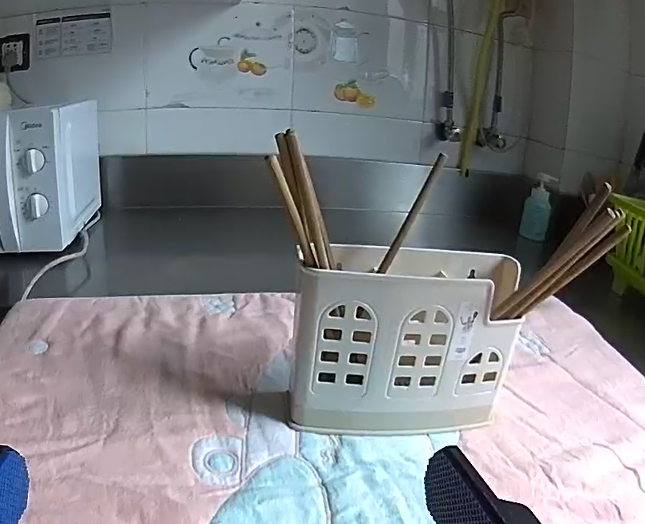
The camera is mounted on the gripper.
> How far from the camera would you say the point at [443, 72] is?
Approx. 45.1 inches.
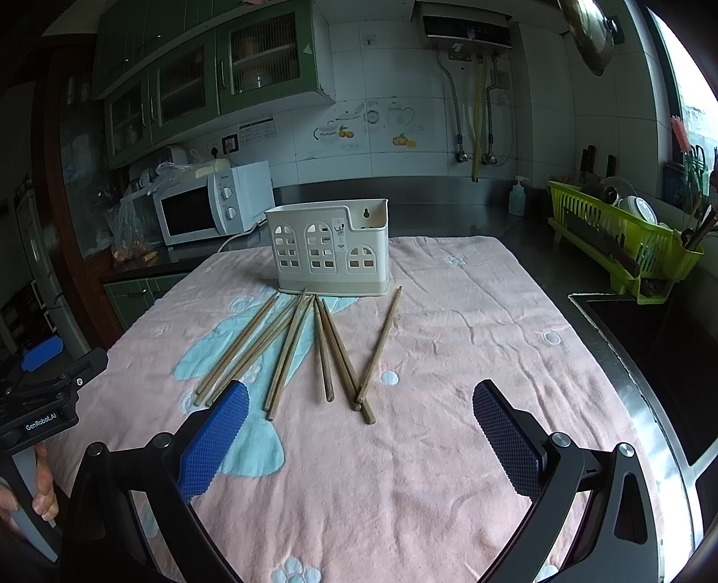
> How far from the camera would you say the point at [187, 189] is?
Approx. 32.5 inches.
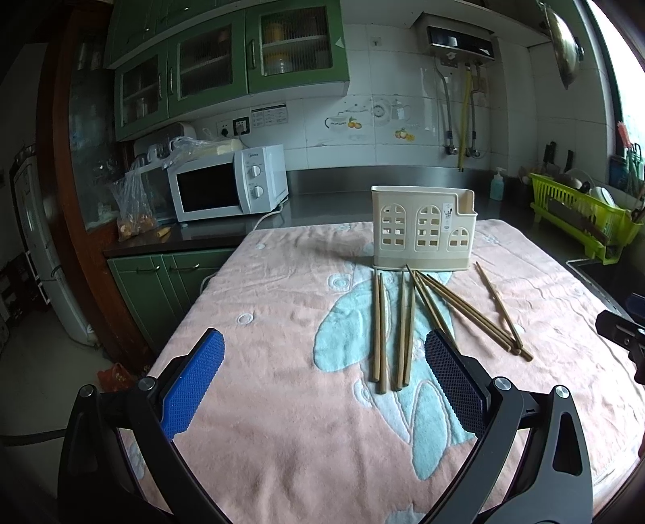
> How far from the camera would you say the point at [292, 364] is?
Approx. 10.7 inches.
